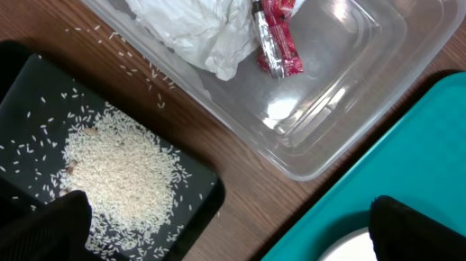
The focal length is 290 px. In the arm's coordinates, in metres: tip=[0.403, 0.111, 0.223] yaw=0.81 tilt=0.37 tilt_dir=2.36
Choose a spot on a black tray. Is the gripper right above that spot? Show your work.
Black tray: at (17, 79)
Going straight down, the gripper lands at: (228, 118)
Gap right in the image ≈ -0.231 m
Gap up in the image ≈ 0.038 m
Image right, in the arm's axes = (cos(yaw), sin(yaw)) = (cos(0.81), sin(0.81)) = (0.689, 0.724)
Image up, in the arm's axes = (-sin(yaw), cos(yaw)) = (-0.724, 0.689)
Move = gap right * image right + gap up * image up = -0.231 * (0.689, 0.724) + 0.038 * (-0.724, 0.689) = (-0.187, -0.141) m
Goal = tip + move = (0.403, 0.111) + (-0.187, -0.141) = (0.216, -0.030) m
Distance to move = sqrt((-0.187)^2 + (-0.141)^2) = 0.234 m
Lined up (within 0.02 m)? 0.234 >= 0.02, so no
